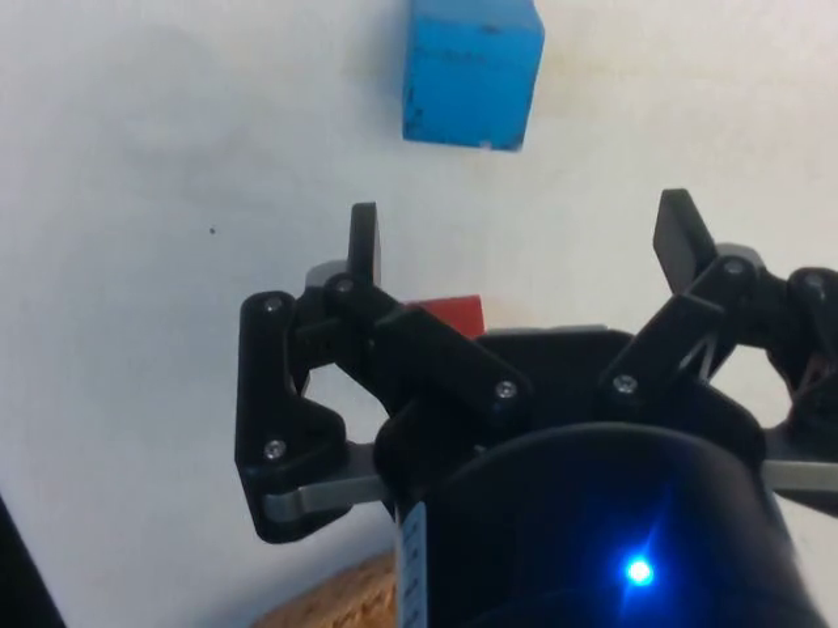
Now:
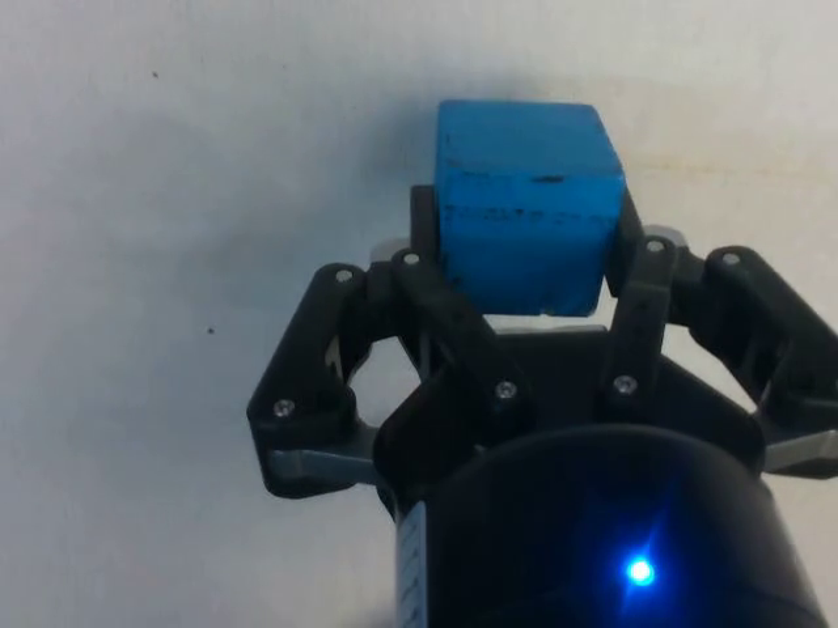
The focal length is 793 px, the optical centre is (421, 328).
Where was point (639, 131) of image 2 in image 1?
[576, 40]
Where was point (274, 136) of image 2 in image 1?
[263, 49]
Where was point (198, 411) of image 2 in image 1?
[203, 310]
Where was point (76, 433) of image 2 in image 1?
[96, 332]
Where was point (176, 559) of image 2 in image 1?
[186, 456]
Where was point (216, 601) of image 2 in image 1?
[223, 498]
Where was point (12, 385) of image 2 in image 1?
[40, 286]
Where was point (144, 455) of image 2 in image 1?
[156, 354]
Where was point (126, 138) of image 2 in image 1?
[137, 53]
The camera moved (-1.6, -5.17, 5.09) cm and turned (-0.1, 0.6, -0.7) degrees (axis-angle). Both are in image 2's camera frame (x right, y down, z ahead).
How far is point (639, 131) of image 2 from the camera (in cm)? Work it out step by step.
Same point in image 1: (576, 40)
Lens distortion: small
Without the rotation = (576, 40) rotated by (0.1, -0.6, 0.7) degrees = (571, 41)
Parallax in y = 41 − 131 = -90 px
Pixels from centre = 41 − 328 = -287 px
Depth = (focal length × move down − pixels from centre × move ahead) ÷ parallax = (793 × (-5.17) − (-287) × 5.09) ÷ (-90) = (-4099.81 − (-1460.83)) ÷ (-90) = -2638.98 ÷ (-90) = 29.3 cm
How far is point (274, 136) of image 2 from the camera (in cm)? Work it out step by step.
Same point in image 1: (263, 49)
Lens distortion: small
Without the rotation = (263, 49) rotated by (0.1, -0.6, 0.7) degrees = (258, 45)
Parallax in y = 45 − 136 = -91 px
Pixels from centre = 45 − 328 = -283 px
Depth = (focal length × move down − pixels from centre × move ahead) ÷ parallax = (793 × (-5.17) − (-283) × 5.09) ÷ (-91) = (-4099.81 − (-1440.47)) ÷ (-91) = -2659.34 ÷ (-91) = 29.2 cm
